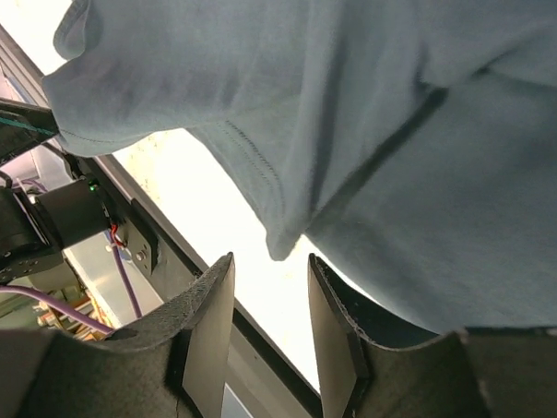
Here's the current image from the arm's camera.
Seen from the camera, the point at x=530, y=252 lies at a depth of 0.114 m.
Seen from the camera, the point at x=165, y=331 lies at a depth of 0.074 m.
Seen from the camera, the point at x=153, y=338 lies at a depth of 0.069 m.
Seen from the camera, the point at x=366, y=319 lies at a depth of 0.083 m.
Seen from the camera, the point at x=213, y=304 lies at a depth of 0.096 m.
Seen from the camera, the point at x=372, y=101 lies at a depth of 0.118 m.
